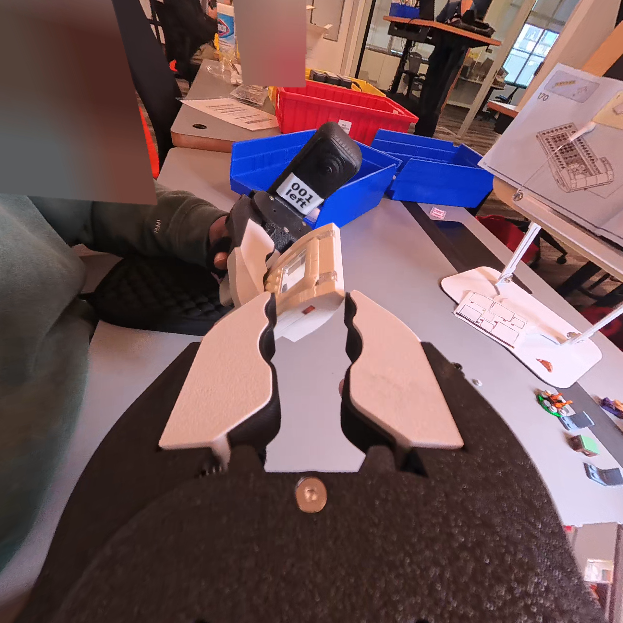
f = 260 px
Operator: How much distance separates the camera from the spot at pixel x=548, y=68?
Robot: 348.4 centimeters
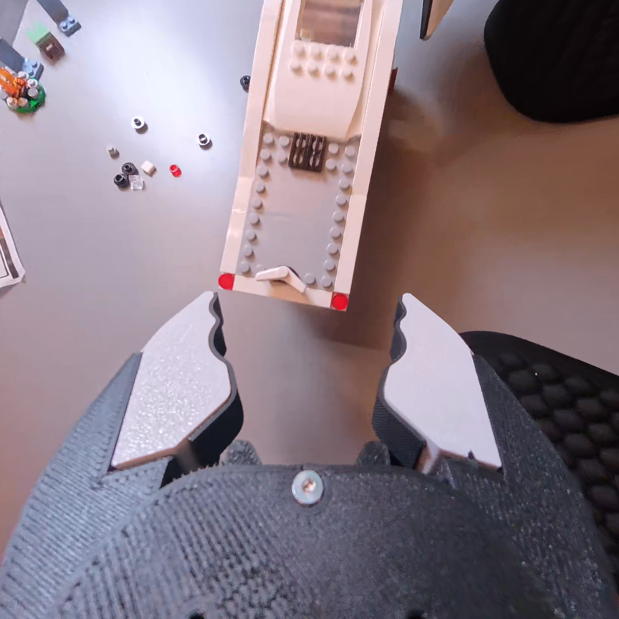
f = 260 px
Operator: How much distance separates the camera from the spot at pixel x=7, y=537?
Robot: 17.5 centimeters
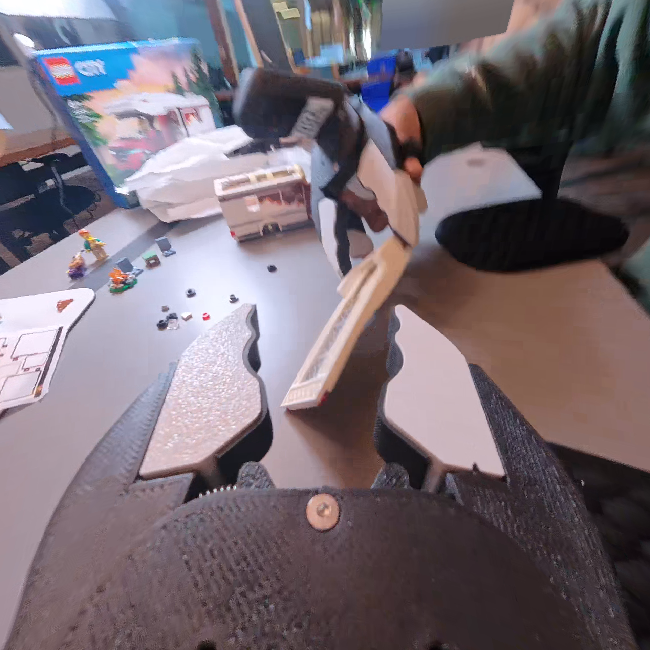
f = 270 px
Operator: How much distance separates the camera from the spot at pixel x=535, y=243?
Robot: 27.9 centimeters
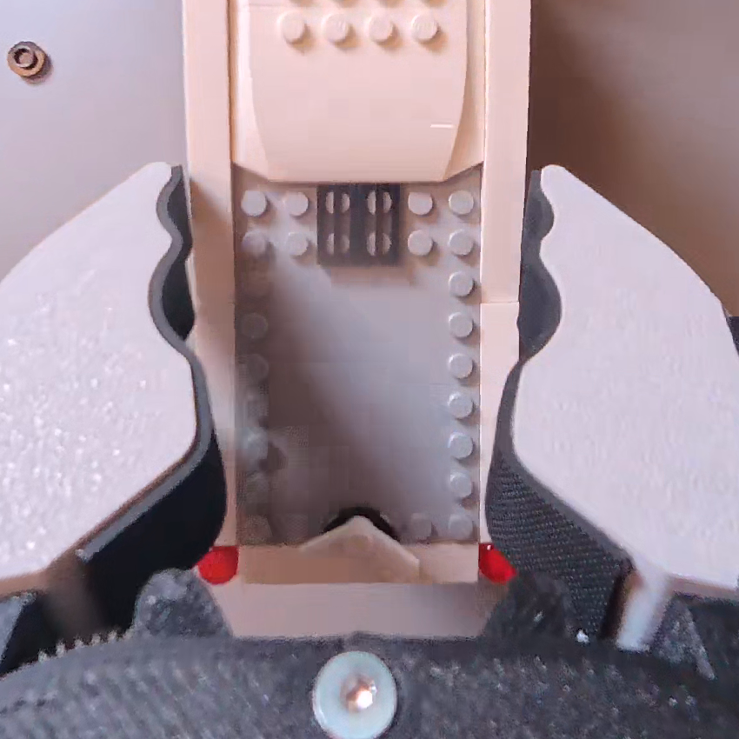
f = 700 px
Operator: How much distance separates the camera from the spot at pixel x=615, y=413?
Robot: 8.0 centimeters
